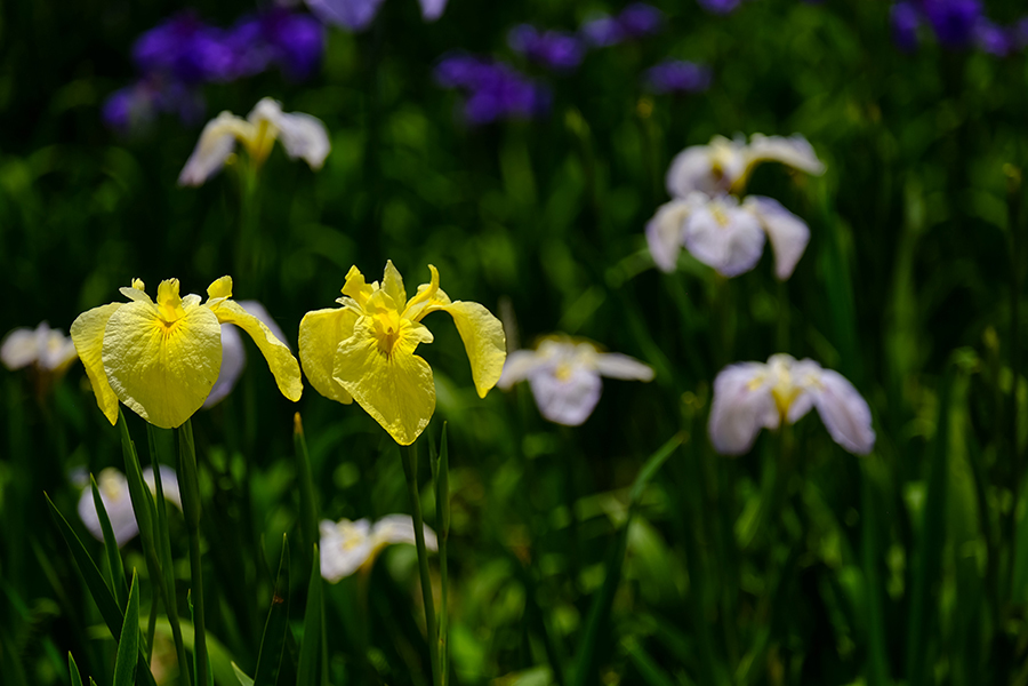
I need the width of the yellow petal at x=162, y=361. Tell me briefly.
Edge to edge, the yellow petal at x=162, y=361 spans 5.9 cm.
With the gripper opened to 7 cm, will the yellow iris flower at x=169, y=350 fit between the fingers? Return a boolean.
False
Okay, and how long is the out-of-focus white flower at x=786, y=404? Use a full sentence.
In the real world, the longest dimension of the out-of-focus white flower at x=786, y=404 is about 11.4 cm.
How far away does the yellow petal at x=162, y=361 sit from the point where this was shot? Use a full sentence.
The camera is separated from the yellow petal at x=162, y=361 by 63.4 cm.
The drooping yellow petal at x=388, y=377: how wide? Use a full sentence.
Edge to edge, the drooping yellow petal at x=388, y=377 spans 4.7 cm.
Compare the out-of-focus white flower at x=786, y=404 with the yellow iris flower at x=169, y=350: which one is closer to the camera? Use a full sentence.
Of the out-of-focus white flower at x=786, y=404 and the yellow iris flower at x=169, y=350, the shallower in depth is the yellow iris flower.
